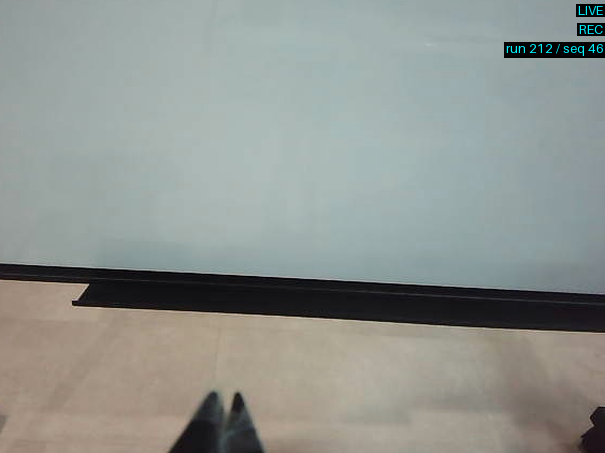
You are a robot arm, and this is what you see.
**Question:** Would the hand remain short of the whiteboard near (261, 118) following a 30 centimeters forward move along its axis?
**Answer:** Yep.

